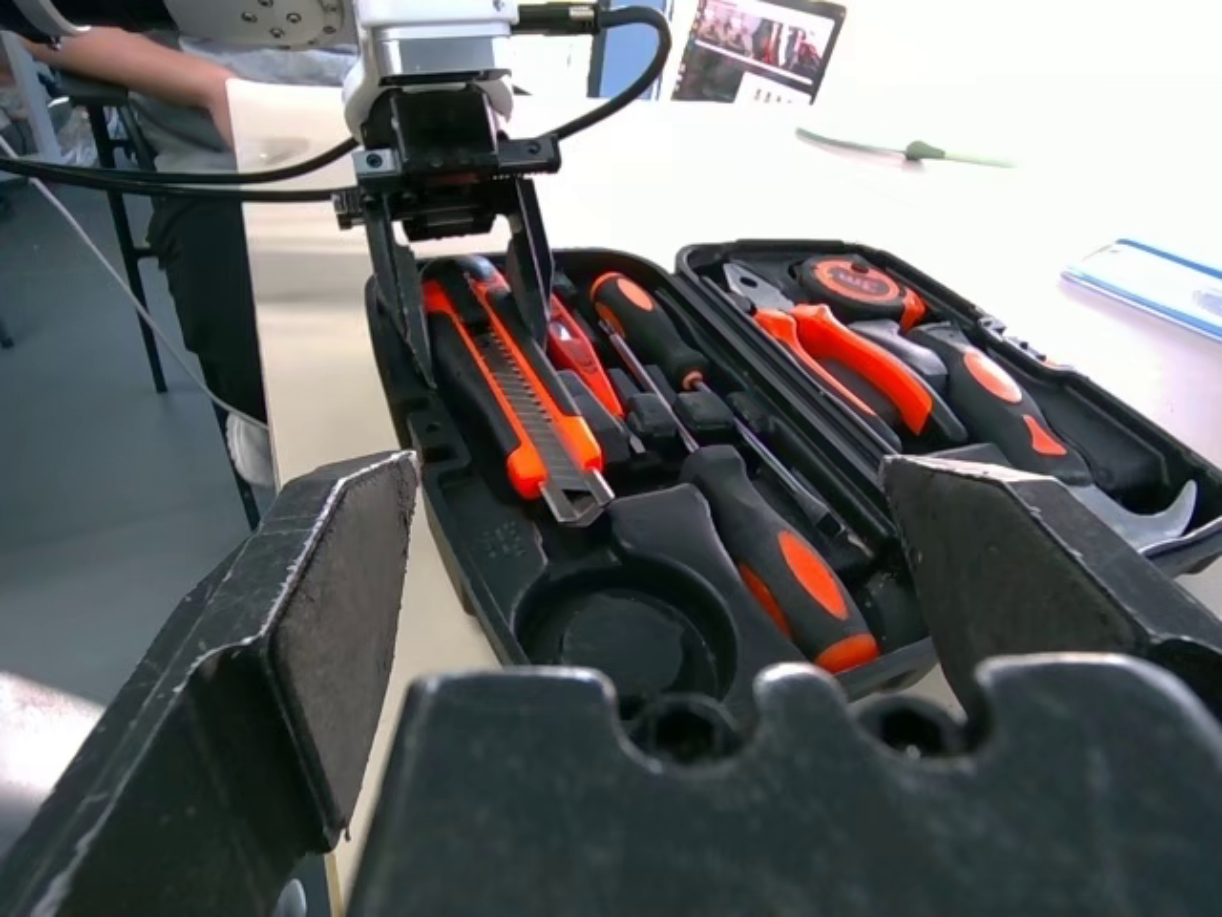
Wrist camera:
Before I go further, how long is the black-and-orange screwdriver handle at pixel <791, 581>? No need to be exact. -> Roughly 8 centimetres.
